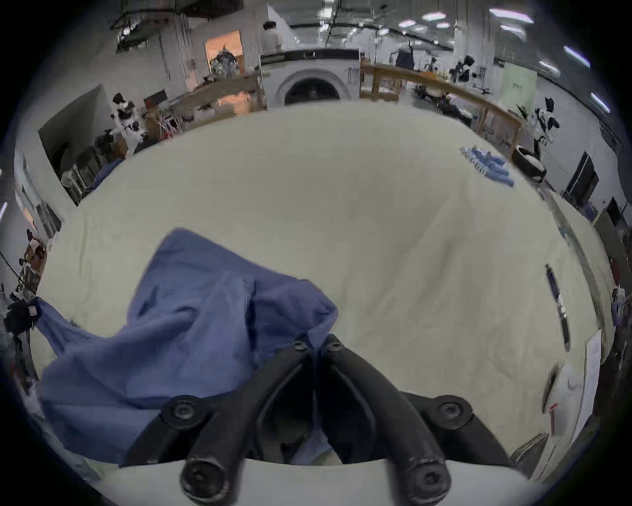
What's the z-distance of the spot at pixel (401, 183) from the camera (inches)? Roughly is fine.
10 in
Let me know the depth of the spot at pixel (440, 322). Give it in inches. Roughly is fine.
6 in
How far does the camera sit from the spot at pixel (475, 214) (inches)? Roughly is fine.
8 in
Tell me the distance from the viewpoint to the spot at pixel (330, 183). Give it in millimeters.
253 mm
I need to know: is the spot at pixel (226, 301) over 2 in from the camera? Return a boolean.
True
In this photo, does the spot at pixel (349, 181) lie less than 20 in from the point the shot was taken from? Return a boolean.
True
